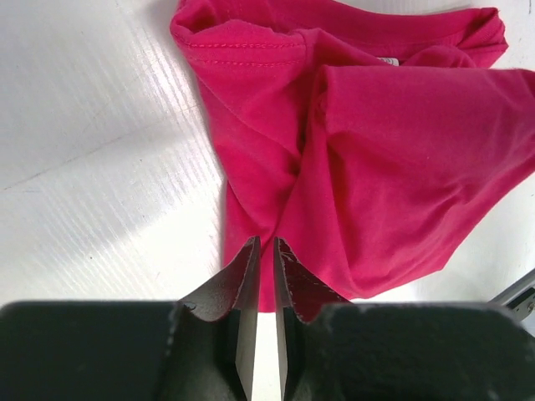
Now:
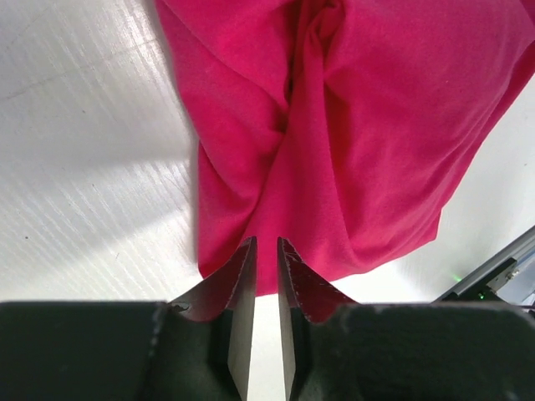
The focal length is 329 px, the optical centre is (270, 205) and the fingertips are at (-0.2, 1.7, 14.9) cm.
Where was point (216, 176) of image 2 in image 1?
[241, 209]
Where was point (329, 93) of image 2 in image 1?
[330, 150]
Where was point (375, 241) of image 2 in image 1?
[374, 272]
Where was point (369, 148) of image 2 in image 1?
[365, 194]
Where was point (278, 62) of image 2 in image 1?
[291, 124]
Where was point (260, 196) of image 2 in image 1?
[276, 226]
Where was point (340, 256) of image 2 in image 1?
[342, 281]
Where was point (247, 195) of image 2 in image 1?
[266, 226]
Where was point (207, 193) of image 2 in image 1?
[233, 222]
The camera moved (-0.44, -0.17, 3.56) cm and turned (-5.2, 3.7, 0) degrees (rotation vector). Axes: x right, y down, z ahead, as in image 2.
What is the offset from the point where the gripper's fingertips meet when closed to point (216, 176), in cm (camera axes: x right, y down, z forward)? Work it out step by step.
Same point in image 1: (241, 209)
Lens distortion: small
Corrected for the turn = (241, 209) rotated by (5.2, -3.7, 0) degrees = (219, 179)
Parallax in x = 219 - 216 = 3 px, too small to triangulate
Depth ≈ 17.2 cm
Right of the camera = (x - centre x) * depth / focal length = (216 - 270) * 17.2 / 329 = -2.8 cm
Down from the camera = (y - centre y) * depth / focal length = (176 - 205) * 17.2 / 329 = -1.5 cm
Offset = (right, down, depth) - fingertips = (-2.8, -1.5, 17.2) - (-0.2, 1.7, 14.9) = (-2.6, -3.2, 2.3) cm
Between the fingers? no
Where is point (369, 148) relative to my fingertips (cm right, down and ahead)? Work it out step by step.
Same point in image 1: (365, 194)
Lens distortion: small
Corrected for the turn = (365, 194) rotated by (5.2, -3.7, 0) degrees = (343, 164)
Parallax in x = 343 - 369 = -26 px
Pixels from centre = 343 - 270 = 73 px
Depth = (focal length * move right - pixels from centre * move ahead) / parallax = (329 * (-0.44) - 73 * 3.56) / (-26) = (-144.76 - 259.88) / (-26) = -404.64 / (-26) = 15.6 cm
Right of the camera = (x - centre x) * depth / focal length = (369 - 270) * 15.6 / 329 = 4.7 cm
Down from the camera = (y - centre y) * depth / focal length = (148 - 205) * 15.6 / 329 = -2.7 cm
Offset = (right, down, depth) - fingertips = (4.7, -2.7, 15.6) - (-0.2, 1.7, 14.9) = (4.9, -4.4, 0.7) cm
Between the fingers? no
